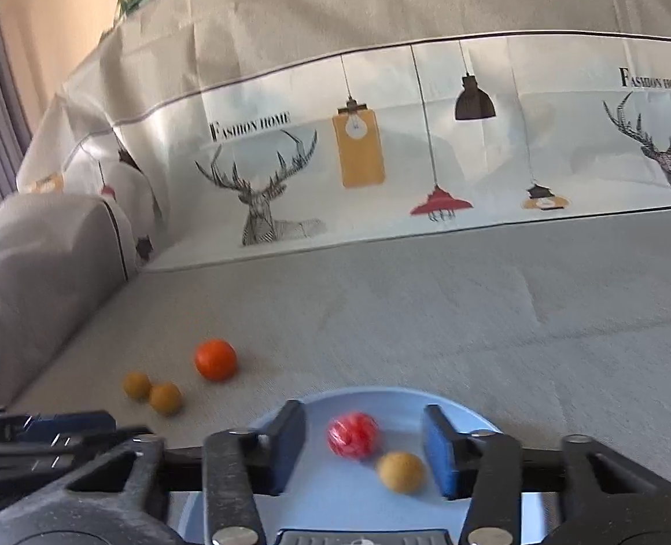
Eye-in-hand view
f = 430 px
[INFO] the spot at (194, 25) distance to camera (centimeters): 57.4
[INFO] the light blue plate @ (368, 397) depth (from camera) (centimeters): 27.2
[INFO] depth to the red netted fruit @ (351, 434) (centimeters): 24.8
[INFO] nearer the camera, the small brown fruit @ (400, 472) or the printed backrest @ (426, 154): small brown fruit
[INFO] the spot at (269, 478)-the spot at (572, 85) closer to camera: spot at (269, 478)
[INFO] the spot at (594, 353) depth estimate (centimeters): 28.2
